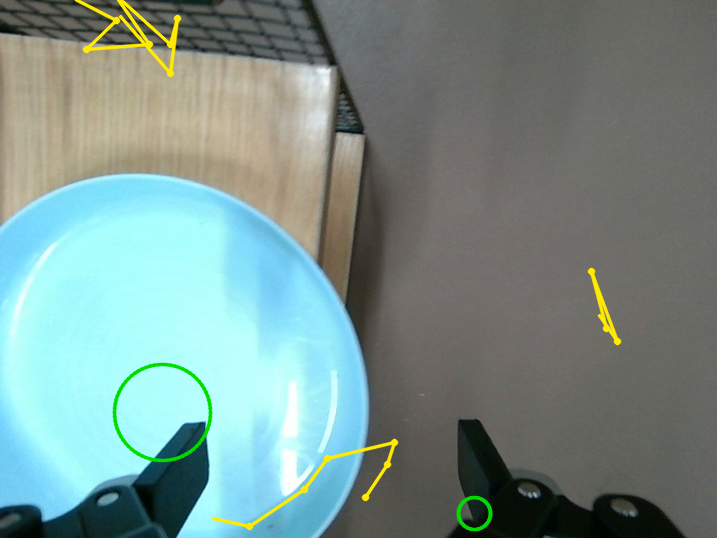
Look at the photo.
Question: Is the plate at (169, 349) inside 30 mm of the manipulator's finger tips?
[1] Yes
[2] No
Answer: [2] No

